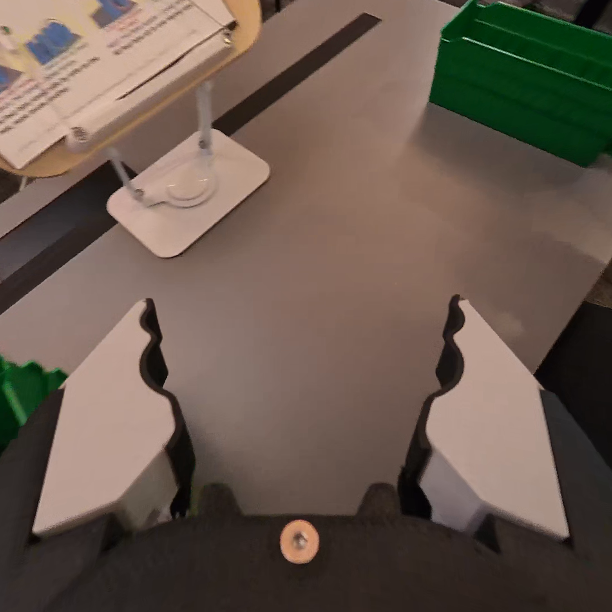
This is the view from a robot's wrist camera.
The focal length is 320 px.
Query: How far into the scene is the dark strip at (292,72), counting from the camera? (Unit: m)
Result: about 0.615 meters
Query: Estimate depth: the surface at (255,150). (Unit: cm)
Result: about 53.9 centimeters
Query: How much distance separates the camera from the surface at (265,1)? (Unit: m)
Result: about 1.988 meters
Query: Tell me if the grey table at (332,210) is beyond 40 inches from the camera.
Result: no
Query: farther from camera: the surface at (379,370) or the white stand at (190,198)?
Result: the white stand at (190,198)
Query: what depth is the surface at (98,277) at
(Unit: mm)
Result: about 450 millimeters
